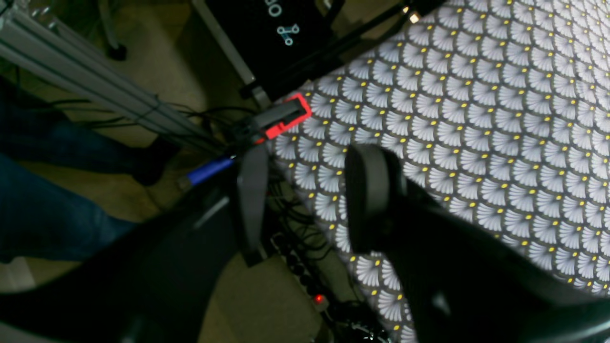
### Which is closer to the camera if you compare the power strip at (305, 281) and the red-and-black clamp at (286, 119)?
Closer: the red-and-black clamp

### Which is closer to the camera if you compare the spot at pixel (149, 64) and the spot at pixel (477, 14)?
Closer: the spot at pixel (477, 14)

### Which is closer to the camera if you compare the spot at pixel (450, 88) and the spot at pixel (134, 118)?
Closer: the spot at pixel (450, 88)

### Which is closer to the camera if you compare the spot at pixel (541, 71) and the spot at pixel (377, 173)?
Closer: the spot at pixel (377, 173)

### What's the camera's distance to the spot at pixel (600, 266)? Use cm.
The depth is 26.1 cm.

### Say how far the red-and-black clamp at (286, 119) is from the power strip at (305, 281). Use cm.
approx 81.7 cm

